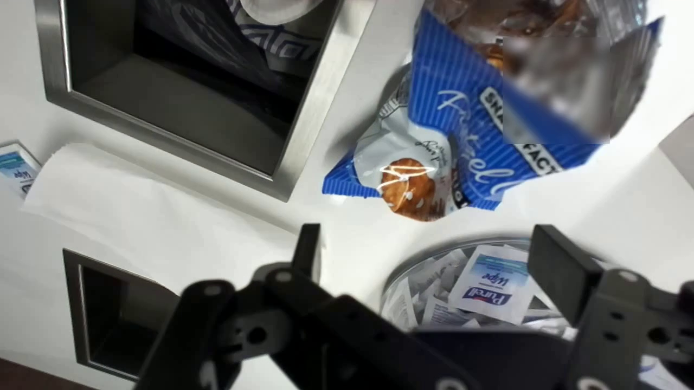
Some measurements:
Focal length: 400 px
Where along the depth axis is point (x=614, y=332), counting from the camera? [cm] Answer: ~8.6 cm
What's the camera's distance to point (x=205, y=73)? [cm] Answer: ~29.4 cm
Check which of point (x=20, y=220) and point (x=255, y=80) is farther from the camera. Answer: point (x=20, y=220)
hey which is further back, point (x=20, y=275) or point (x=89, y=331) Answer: point (x=89, y=331)
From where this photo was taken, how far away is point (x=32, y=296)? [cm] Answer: ~48.3 cm
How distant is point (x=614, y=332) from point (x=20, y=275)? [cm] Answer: ~57.4 cm
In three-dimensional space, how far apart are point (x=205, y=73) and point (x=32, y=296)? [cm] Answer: ~39.8 cm
